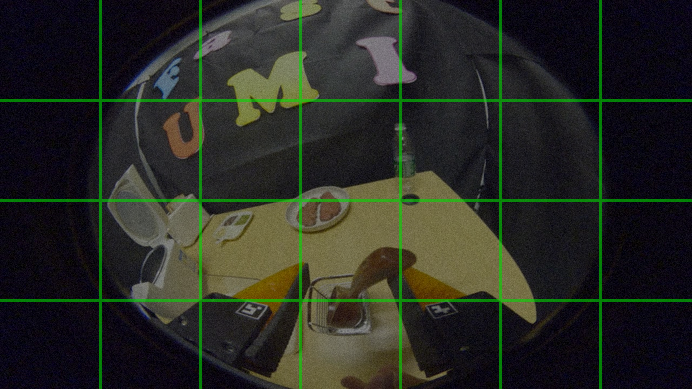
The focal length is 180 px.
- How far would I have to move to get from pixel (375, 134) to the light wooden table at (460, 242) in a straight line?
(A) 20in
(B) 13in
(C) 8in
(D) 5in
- A
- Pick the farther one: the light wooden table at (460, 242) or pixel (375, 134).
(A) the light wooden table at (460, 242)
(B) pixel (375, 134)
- B
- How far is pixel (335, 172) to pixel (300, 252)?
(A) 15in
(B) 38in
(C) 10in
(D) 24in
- A
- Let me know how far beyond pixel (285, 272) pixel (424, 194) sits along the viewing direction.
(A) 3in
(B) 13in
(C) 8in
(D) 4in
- B
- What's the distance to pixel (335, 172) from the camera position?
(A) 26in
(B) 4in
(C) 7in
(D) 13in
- A
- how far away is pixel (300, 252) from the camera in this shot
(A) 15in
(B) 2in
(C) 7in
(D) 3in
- A
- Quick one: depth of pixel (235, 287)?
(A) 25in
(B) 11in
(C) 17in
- B
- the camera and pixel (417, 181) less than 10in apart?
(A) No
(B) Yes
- A
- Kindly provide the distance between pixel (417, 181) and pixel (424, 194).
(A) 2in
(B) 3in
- B
